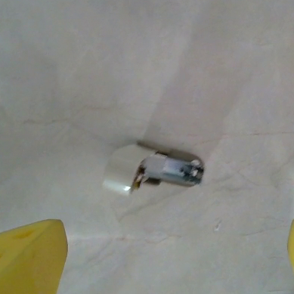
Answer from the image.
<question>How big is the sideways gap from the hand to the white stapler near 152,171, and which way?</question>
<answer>Left 1.6 cm.</answer>
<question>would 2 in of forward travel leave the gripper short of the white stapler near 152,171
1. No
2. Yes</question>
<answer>2</answer>
